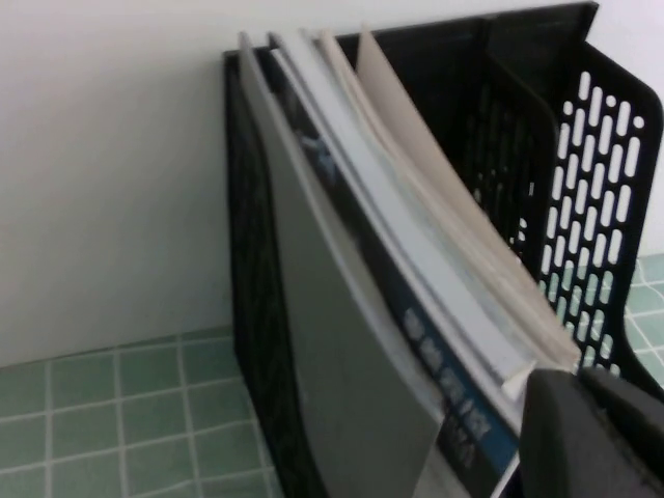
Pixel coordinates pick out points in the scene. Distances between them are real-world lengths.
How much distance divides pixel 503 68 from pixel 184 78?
0.205m

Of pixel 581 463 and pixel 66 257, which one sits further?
pixel 66 257

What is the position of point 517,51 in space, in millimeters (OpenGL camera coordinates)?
(123, 138, -428)

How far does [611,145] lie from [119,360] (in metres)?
0.404

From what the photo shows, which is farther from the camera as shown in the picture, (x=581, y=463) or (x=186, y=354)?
(x=186, y=354)

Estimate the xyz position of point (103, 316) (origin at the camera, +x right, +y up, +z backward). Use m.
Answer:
(-0.177, -0.047, -0.485)

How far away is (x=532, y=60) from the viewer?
43.6 centimetres

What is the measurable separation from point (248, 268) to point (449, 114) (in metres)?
0.180

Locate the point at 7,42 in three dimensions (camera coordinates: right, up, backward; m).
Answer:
(-0.173, 0.113, -0.336)

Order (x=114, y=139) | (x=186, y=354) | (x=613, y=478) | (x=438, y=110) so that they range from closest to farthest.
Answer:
1. (x=613, y=478)
2. (x=114, y=139)
3. (x=438, y=110)
4. (x=186, y=354)

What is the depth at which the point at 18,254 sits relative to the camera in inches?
16.66

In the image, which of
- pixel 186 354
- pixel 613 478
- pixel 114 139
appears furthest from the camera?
pixel 186 354

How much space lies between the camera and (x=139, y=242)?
0.449 m

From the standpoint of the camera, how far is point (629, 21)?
1.491 feet

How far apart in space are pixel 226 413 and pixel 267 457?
49 millimetres

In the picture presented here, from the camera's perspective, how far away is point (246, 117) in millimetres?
352

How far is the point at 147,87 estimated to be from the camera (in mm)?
376

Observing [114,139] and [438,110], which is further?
[438,110]

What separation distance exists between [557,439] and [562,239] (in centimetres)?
42.2

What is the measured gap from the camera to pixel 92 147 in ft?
1.281

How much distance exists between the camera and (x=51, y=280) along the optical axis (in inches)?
17.56

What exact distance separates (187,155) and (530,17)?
0.798 ft

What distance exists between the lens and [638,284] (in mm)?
682
